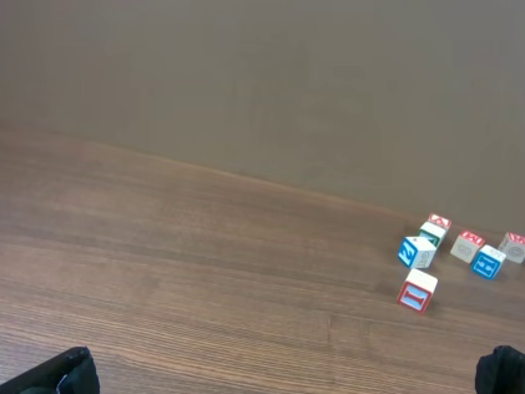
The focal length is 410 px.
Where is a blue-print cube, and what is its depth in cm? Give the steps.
Pixel: (488, 261)
Endpoints: (480, 275), (496, 248)
Span in the image = √((496 - 480)² + (275 - 248)²) = 31 px
Physical span ≈ 4.0 cm
Distance from the camera = focal length · physical span / span in the image = 410 · 4.0 / 31 = 52.9 cm
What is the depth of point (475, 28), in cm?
52.1
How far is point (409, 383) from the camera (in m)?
0.339
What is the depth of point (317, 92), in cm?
56.8
